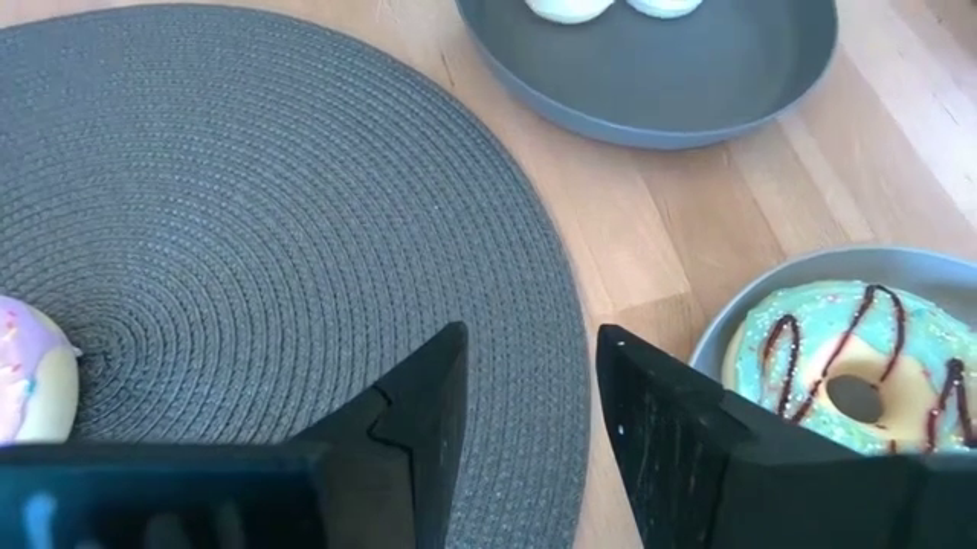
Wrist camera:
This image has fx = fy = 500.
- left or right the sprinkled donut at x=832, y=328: right
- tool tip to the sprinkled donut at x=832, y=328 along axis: 52 mm
